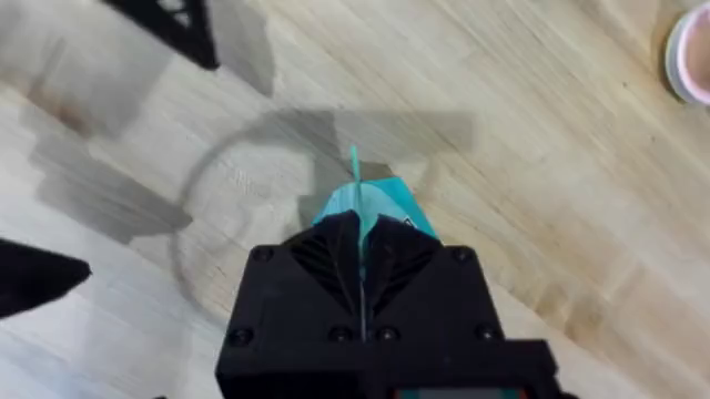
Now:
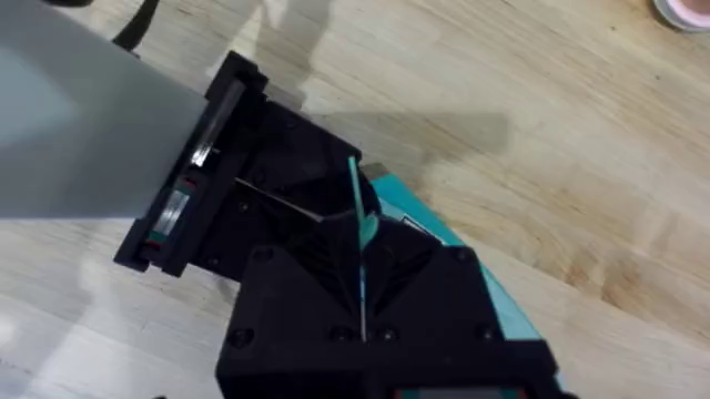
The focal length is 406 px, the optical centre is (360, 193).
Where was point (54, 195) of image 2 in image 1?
moved
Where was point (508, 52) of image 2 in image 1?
[527, 84]
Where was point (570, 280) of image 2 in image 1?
[539, 311]
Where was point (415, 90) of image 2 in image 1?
[434, 101]
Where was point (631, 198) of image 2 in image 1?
[608, 245]
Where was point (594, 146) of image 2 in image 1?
[585, 190]
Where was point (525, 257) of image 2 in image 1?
[503, 282]
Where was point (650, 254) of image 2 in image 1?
[614, 300]
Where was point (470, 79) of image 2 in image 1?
[488, 102]
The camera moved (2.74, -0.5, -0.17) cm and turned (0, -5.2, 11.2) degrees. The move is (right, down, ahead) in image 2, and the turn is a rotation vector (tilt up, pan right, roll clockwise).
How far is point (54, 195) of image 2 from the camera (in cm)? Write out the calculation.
Match in image 1: it moved, so can't triangulate
Depth by eye ≈ 11.7 cm
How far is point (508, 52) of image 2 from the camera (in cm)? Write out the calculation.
Match in image 1: (527, 84)
Lens distortion: small
With the camera's turn undone = (527, 84) rotated by (0, 5.2, -11.2) degrees = (546, 44)
Shift in x = 546 - 508 = 38 px
Pixels from centre = 546 - 360 = 186 px
Depth = (focal length × move right - pixels from centre × move ahead) / shift = (406 × 2.74 - 186 × (-0.17)) / 38 = (1112.44 - (-31.62)) / 38 = 1144.06 / 38 = 30.1 cm
